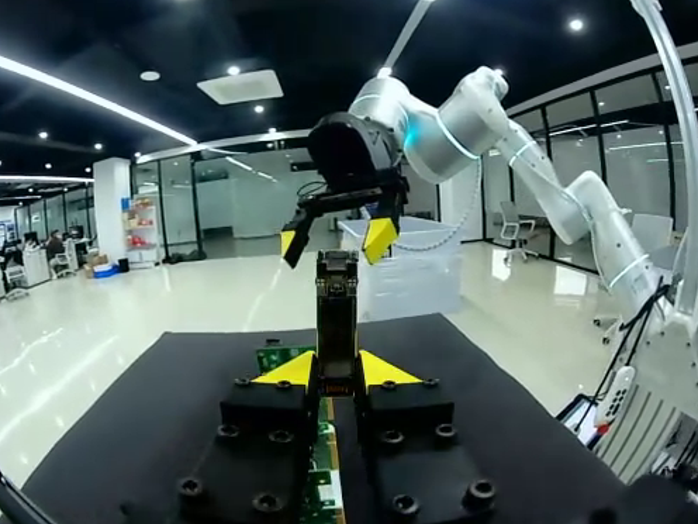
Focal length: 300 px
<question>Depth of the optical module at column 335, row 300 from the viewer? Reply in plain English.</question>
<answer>Depth: 0.12 m.</answer>
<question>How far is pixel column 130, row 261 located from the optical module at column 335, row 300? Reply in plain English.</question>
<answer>About 6.28 m.</answer>
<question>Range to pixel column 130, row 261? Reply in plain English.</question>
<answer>Approximately 4.69 m.</answer>
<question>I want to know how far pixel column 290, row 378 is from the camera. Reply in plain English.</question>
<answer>About 0.09 m.</answer>
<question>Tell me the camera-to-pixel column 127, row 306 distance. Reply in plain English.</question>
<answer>About 2.92 m from the camera.</answer>
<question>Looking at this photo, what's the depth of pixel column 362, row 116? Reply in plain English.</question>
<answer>It's 0.37 m away.</answer>
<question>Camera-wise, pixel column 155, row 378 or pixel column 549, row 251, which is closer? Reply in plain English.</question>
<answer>Pretty sure it's pixel column 155, row 378.</answer>
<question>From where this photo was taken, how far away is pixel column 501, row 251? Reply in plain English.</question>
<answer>About 5.13 m from the camera.</answer>
